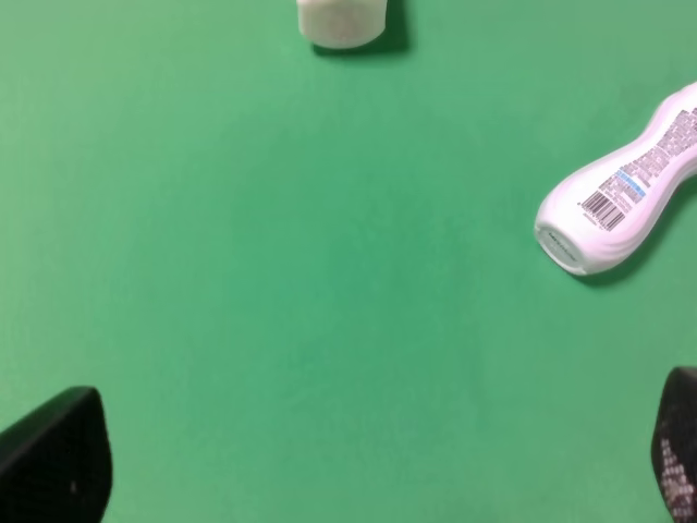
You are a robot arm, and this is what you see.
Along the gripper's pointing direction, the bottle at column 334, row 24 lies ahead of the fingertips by 276 mm.
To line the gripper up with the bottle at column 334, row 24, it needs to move 12 mm to the left.
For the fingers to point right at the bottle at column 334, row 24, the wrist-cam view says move up.
